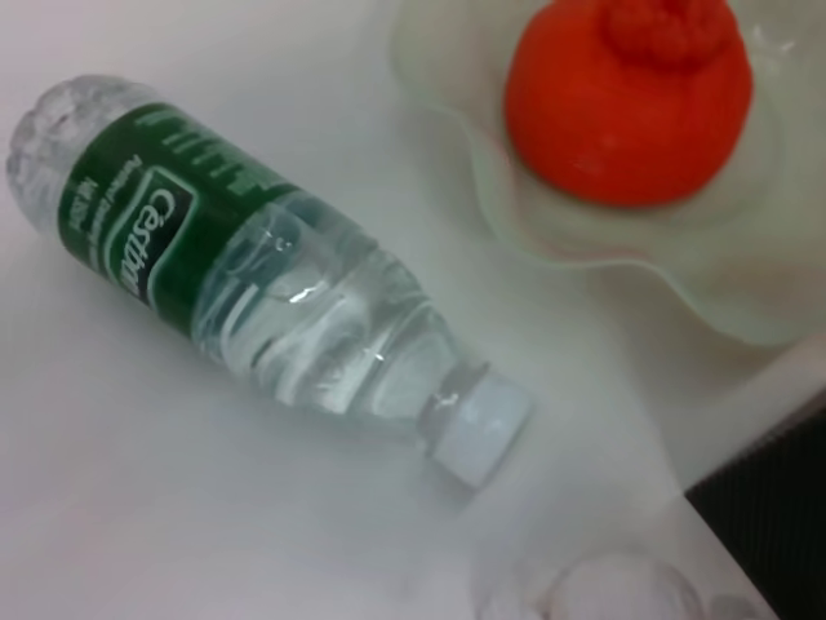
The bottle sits twenty-two centimetres from the camera.
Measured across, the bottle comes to six centimetres.
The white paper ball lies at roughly twenty-four centimetres from the camera.
